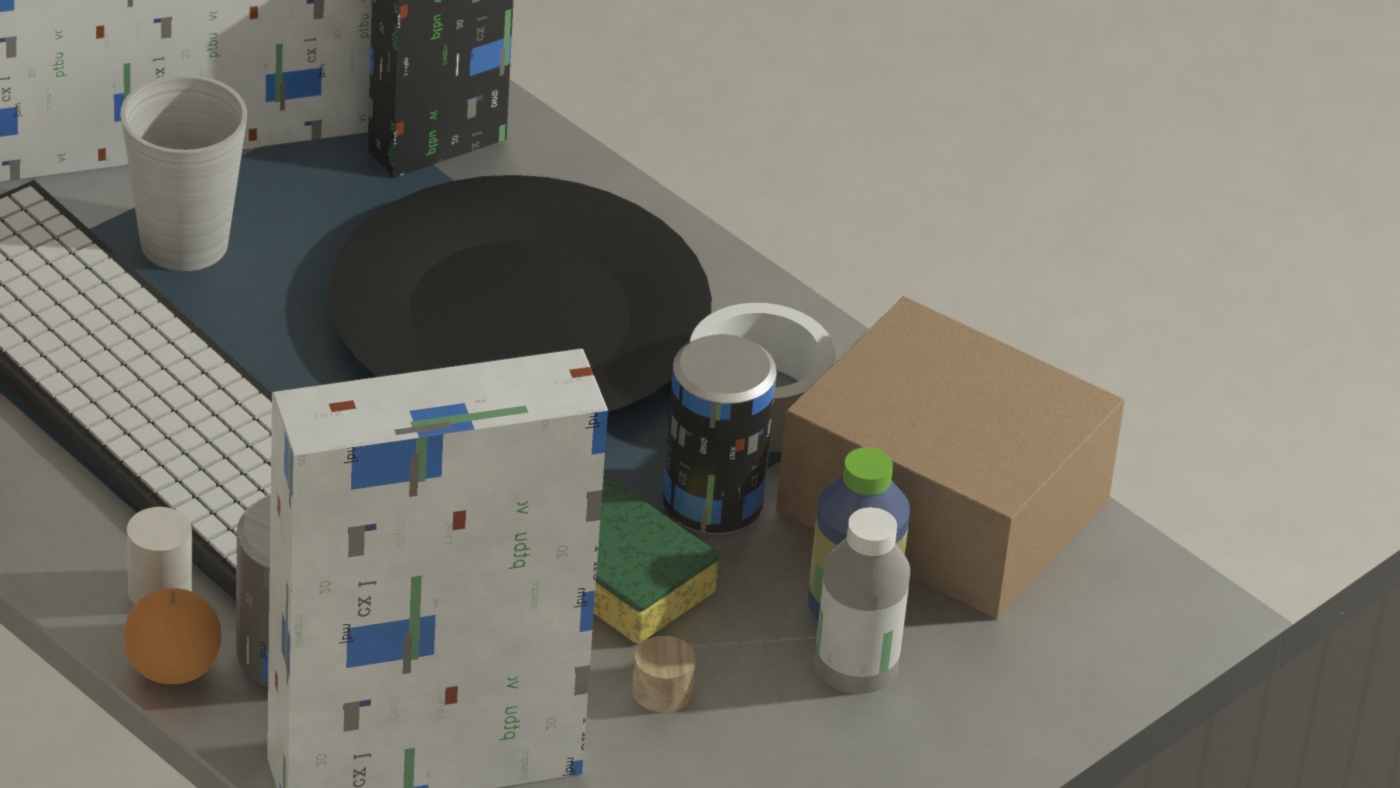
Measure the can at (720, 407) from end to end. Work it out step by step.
Physical span ≈ 13.3 cm
Opposite edges: (709, 533), (727, 334)
Span in pixels = √((727 - 709)² + (533 - 334)²) = 200 px
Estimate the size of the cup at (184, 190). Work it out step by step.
Physical span ≈ 13.2 cm
Opposite edges: (184, 75), (184, 270)
Span in pixels = 270 - 75 = 195 px
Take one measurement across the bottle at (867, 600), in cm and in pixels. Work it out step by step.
Physical span ≈ 5.2 cm
Opposite edges: (822, 596), (905, 605)
Span in pixels = √((905 - 822)² + (605 - 596)²) = 83 px
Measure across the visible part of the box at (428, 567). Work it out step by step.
Physical span ≈ 19.4 cm
Opposite edges: (270, 566), (596, 570)
Span in pixels = √((596 - 270)² + (570 - 566)²) = 326 px
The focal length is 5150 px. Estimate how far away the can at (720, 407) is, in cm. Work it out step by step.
Distance from the camera = focal length × physical span / span in pixels = 5150 × 13.3 / 200 = 342.5 cm
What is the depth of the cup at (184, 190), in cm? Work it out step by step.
Distance from the camera = focal length × physical span / span in pixels = 5150 × 13.2 / 195 = 348.6 cm
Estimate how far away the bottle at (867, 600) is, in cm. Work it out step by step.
Distance from the camera = focal length × physical span / span in pixels = 5150 × 5.2 / 83 = 322.7 cm
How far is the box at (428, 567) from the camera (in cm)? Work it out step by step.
Distance from the camera = focal length × physical span / span in pixels = 5150 × 19.4 / 326 = 306.5 cm
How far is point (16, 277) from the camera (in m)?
3.468
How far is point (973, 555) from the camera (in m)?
3.281
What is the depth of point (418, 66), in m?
3.543
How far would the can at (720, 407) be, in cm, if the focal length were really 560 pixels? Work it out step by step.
Distance from the camera = focal length × physical span / span in pixels = 560 × 13.3 / 200 = 37.2 cm
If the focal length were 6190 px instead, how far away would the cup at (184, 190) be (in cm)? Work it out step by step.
Distance from the camera = focal length × physical span / span in pixels = 6190 × 13.2 / 195 = 419.0 cm
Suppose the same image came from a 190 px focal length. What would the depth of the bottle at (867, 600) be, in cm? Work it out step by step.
Distance from the camera = focal length × physical span / span in pixels = 190 × 5.2 / 83 = 11.9 cm
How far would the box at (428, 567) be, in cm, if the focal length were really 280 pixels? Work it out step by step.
Distance from the camera = focal length × physical span / span in pixels = 280 × 19.4 / 326 = 16.7 cm
